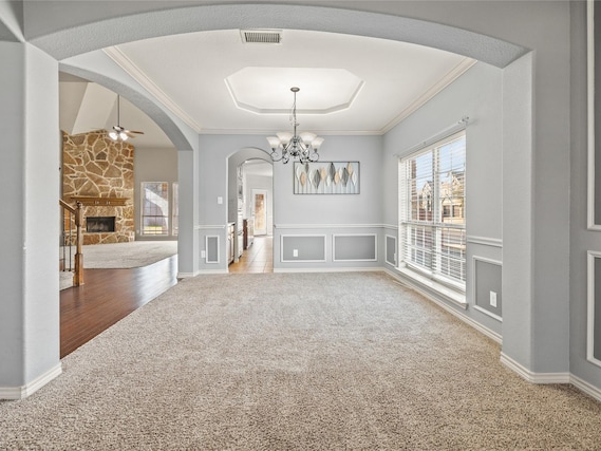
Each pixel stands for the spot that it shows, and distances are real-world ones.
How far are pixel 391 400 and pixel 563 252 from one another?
4.65 ft

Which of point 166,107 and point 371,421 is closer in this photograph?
point 371,421

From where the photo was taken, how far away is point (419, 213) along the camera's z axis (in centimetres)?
457

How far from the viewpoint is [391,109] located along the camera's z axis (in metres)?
4.76

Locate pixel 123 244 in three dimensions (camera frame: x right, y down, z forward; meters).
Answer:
(-5.74, 0.61, 10.67)

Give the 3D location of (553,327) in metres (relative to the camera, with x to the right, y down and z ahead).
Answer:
(1.58, 0.64, 2.14)

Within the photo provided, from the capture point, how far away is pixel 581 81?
6.81 feet

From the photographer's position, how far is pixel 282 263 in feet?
19.7

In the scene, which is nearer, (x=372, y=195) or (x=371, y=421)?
(x=371, y=421)

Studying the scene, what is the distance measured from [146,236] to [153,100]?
8.84 meters

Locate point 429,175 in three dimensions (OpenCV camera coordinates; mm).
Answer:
(1609, -622, 4233)

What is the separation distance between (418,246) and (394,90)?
207 centimetres

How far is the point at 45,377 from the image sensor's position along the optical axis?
2.03 m

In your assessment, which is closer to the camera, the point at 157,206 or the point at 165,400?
the point at 165,400

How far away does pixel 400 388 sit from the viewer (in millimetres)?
2031

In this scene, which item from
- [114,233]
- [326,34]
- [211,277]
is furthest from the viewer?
[114,233]

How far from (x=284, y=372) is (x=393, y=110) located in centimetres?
394

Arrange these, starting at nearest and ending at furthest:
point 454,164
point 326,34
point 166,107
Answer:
point 326,34 < point 454,164 < point 166,107

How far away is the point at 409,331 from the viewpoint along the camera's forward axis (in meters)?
3.03

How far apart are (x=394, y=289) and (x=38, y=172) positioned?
4061 millimetres

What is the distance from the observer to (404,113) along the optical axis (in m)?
4.83

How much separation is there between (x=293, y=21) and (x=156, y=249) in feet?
27.7

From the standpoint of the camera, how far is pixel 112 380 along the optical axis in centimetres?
209
